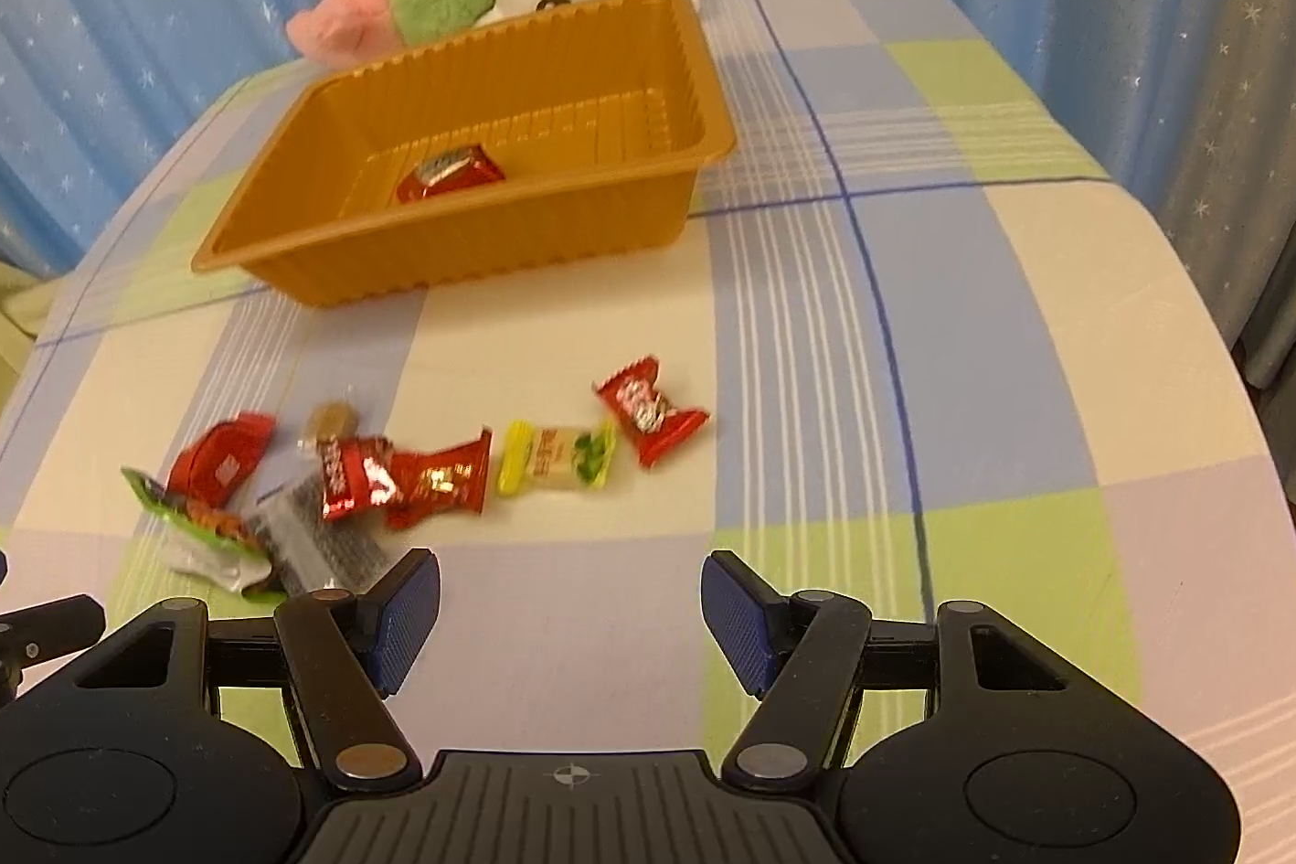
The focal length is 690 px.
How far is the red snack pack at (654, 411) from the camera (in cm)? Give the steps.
True size ≈ 3.6 cm
Edges: (625, 368), (677, 444)
Size in the image = √((677 − 625)² + (444 − 368)²) = 92 px
Depth = focal length × true size / size in the image = 690 × 3.6 / 92 = 27.0 cm
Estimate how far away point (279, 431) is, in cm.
32.4
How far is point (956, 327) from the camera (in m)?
0.25
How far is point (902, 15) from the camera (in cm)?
42.1
